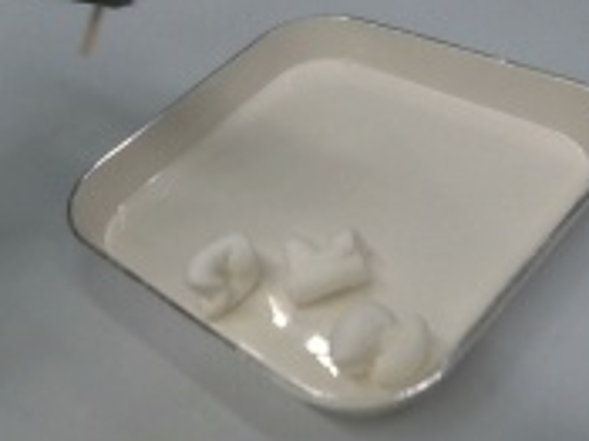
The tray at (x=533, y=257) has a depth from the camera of 21.2 centimetres.
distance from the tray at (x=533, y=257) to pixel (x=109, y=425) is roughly 13.2 centimetres
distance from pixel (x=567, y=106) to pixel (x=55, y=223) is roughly 19.1 centimetres
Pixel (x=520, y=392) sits 20.4 centimetres from the camera.
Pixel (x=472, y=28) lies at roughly 32.6 centimetres from the camera.
